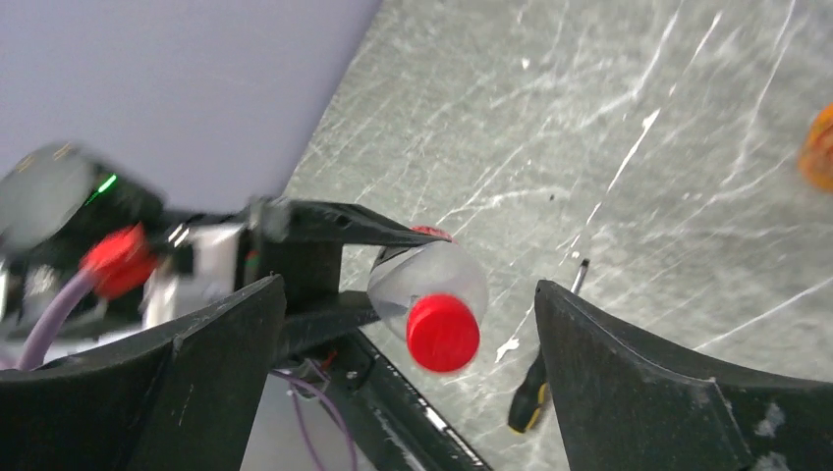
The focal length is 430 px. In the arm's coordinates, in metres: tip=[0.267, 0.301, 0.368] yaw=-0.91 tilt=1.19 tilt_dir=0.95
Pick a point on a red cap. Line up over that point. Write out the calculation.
Red cap: at (442, 332)
Spot straight below the gripper: (462, 294)
Error right in the image: about -0.006 m
Error up in the image: about -0.016 m
Image right, in the arm's axes = (cos(yaw), sin(yaw)) = (cos(-0.91), sin(-0.91)) = (0.614, -0.790)
Image up, in the arm's axes = (-sin(yaw), cos(yaw)) = (0.790, 0.614)
Move = error right * image right + error up * image up = -0.006 * (0.614, -0.790) + (-0.016) * (0.790, 0.614) = (-0.016, -0.005) m
New position = tip + move = (0.267, 0.301) + (-0.016, -0.005) = (0.251, 0.296) m
Length of the move = sqrt((-0.016)^2 + (-0.005)^2) = 0.017 m
Lined up before moving (within 0.02 m)? 0.017 < 0.02, so yes
